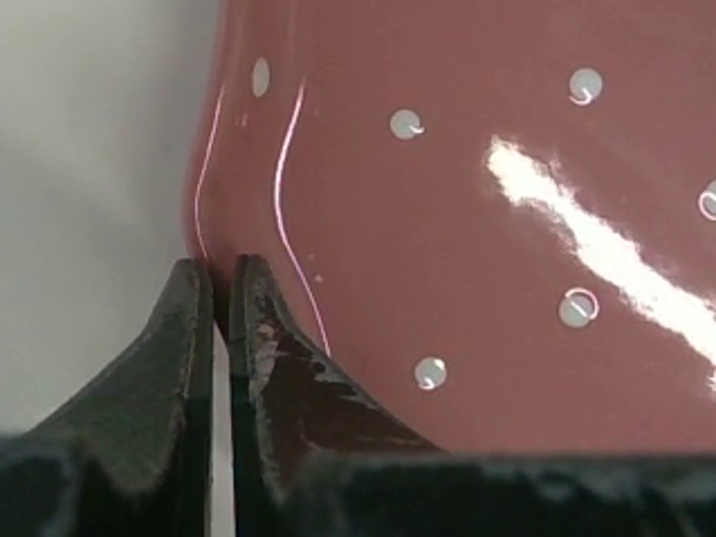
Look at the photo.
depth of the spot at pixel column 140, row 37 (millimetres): 161
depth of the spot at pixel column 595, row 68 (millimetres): 166
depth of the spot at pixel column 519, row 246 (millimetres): 167
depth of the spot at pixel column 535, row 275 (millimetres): 167
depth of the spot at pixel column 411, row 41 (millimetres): 162
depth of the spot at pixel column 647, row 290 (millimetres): 170
